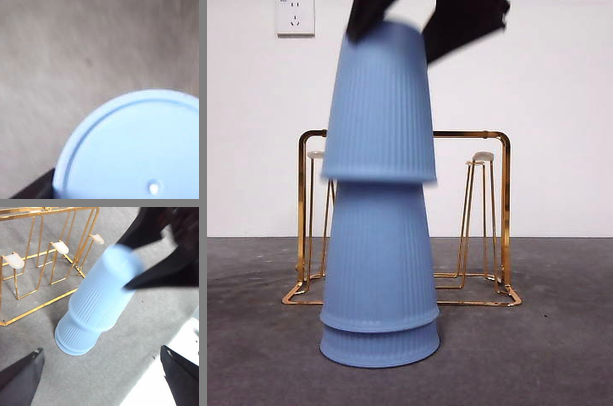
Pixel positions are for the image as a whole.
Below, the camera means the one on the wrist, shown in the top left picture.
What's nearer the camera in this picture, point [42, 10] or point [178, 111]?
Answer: Point [178, 111] is closer to the camera.
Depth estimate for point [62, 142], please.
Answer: 35.6 cm or so.
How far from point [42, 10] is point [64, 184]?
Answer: I'd say 31.3 cm.
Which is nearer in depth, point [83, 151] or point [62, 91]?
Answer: The closer one is point [83, 151].
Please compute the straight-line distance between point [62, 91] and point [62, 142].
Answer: Somewhere around 4.7 cm.
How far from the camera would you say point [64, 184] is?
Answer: About 11.3 cm from the camera.
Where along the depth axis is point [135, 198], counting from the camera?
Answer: Around 10.9 cm.
